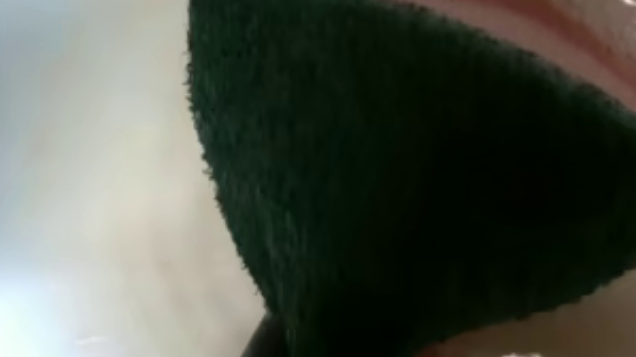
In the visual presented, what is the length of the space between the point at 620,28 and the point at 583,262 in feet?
0.092

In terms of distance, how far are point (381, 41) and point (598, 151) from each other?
26 mm

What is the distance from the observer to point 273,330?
0.291 ft

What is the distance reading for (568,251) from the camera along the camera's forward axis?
2.94 inches

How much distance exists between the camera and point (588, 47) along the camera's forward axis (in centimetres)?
8.2

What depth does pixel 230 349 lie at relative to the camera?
11.3 centimetres

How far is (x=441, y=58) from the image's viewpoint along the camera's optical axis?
67 mm

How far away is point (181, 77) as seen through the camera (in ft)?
0.316

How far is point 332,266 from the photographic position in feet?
0.236

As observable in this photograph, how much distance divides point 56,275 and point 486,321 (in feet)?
0.243

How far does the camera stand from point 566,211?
0.073 meters

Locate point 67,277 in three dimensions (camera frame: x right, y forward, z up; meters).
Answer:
(-0.042, 0.117, -0.016)

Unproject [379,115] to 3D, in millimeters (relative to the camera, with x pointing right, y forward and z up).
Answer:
(6, 68, 6)

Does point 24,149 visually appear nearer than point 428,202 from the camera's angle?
No

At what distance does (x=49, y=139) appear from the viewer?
0.355 feet

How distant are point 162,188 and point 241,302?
2.1 centimetres

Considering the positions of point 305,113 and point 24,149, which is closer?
point 305,113

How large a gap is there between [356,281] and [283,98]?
2.0 cm

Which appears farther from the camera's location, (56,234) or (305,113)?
(56,234)

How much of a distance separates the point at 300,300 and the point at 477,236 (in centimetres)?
1.9

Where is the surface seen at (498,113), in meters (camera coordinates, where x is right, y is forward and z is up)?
(0.018, 0.069, 0.007)
